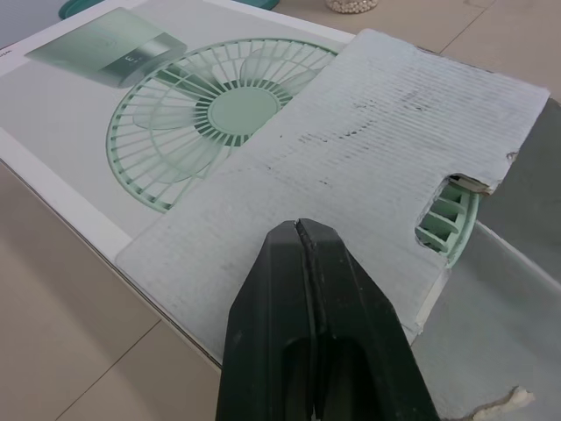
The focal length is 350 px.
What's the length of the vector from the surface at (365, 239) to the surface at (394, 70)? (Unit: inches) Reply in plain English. As the crow flies, the surface at (365, 239) to the surface at (394, 70) is 3.3 in.
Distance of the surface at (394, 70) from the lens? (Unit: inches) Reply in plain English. The camera is separated from the surface at (394, 70) by 5.7 in.
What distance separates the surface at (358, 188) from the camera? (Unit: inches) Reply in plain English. The depth at the surface at (358, 188) is 4.4 in.
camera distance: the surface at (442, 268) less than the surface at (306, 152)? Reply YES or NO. YES
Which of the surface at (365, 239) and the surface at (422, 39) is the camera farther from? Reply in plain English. Between the surface at (365, 239) and the surface at (422, 39), the object deeper in the scene is the surface at (422, 39).
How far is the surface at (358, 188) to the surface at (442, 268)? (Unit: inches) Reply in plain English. The vector from the surface at (358, 188) to the surface at (442, 268) has a length of 1.4 in.
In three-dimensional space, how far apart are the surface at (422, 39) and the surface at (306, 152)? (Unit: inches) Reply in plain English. As the crow flies, the surface at (422, 39) to the surface at (306, 152) is 9.2 in.
